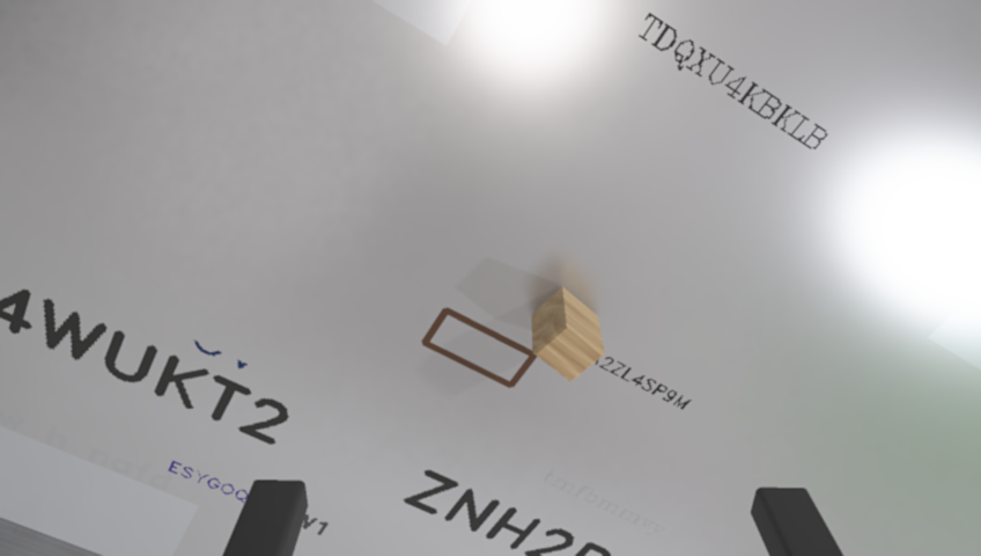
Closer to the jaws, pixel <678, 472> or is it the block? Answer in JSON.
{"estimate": "block"}
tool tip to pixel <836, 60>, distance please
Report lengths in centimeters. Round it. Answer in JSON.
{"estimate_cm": 19}
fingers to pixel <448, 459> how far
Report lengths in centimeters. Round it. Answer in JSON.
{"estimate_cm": 20}
